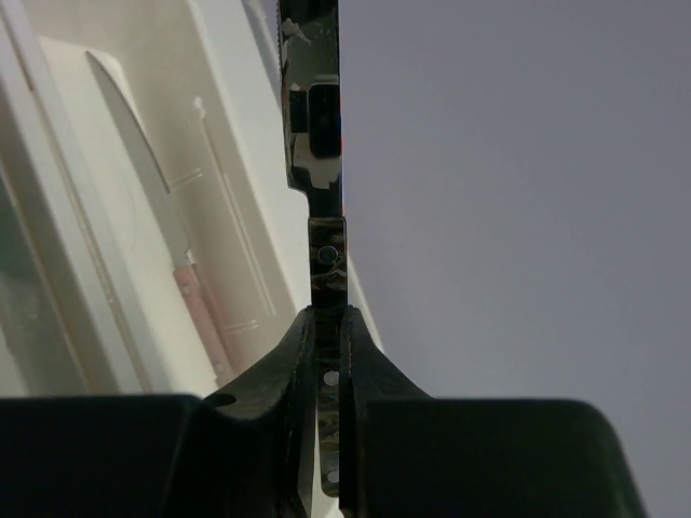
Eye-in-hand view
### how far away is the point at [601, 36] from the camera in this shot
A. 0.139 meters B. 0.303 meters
B. 0.303 meters

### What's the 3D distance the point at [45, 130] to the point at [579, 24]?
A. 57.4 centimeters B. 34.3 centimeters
B. 34.3 centimeters

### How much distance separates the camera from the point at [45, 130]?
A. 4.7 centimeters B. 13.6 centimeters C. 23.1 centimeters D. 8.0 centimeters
B. 13.6 centimeters

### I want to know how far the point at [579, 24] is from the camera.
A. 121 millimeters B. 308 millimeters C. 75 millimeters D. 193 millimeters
B. 308 millimeters

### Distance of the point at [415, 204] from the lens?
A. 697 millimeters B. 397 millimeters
B. 397 millimeters

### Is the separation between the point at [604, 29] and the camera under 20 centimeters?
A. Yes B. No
B. No

